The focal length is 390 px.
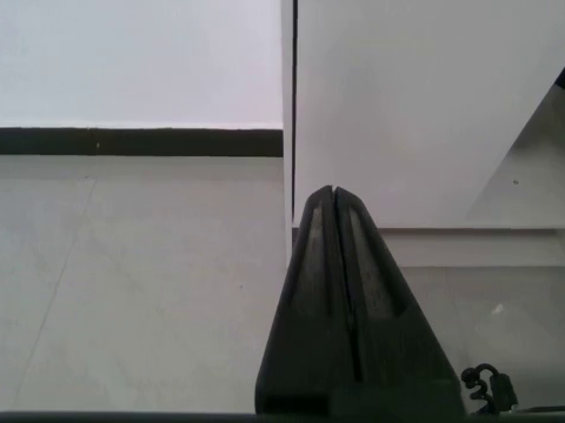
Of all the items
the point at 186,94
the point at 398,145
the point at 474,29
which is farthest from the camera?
the point at 186,94

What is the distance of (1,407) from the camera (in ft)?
1.600

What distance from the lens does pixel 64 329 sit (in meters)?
0.543

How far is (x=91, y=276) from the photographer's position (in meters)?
0.588

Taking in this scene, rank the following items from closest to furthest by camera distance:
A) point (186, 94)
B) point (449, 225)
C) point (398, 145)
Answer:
1. point (398, 145)
2. point (449, 225)
3. point (186, 94)

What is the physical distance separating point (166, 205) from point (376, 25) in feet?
1.551

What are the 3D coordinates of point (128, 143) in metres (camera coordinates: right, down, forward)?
(-0.273, -0.121, 0.696)

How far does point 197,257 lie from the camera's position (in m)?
0.603

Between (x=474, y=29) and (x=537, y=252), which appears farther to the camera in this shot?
(x=537, y=252)

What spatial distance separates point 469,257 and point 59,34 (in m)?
0.690

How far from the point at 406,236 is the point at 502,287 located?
16.5 cm

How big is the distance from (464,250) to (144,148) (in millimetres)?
578

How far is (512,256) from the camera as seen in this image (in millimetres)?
583

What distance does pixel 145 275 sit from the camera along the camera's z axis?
1.928ft

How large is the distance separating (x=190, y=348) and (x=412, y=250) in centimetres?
35.9

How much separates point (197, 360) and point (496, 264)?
47.2 centimetres

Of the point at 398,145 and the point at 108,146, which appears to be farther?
the point at 108,146

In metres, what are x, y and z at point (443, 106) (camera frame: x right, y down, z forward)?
(0.151, -0.099, 0.352)

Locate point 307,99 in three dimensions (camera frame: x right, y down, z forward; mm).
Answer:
(23, -101, 344)

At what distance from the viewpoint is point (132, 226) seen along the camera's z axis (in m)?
0.636

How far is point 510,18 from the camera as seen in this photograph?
288 mm

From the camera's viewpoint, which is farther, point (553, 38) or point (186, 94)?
point (186, 94)

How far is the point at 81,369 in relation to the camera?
0.512 metres
